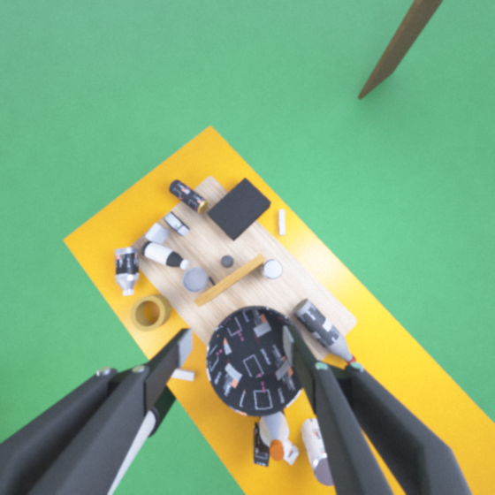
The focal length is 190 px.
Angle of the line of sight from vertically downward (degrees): 9 deg
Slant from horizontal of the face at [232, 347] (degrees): 0 deg
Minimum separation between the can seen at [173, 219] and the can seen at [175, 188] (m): 0.048m
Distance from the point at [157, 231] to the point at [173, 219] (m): 0.064m
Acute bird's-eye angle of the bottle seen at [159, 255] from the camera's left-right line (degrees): 23 deg
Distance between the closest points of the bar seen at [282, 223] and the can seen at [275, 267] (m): 0.097m
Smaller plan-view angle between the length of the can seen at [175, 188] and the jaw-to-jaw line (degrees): 38 deg
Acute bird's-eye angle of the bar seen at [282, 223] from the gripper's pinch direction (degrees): 89 deg
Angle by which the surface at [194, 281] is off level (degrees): 0 deg
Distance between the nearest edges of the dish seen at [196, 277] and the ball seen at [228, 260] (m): 0.057m
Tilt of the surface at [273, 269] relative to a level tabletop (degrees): 0 deg
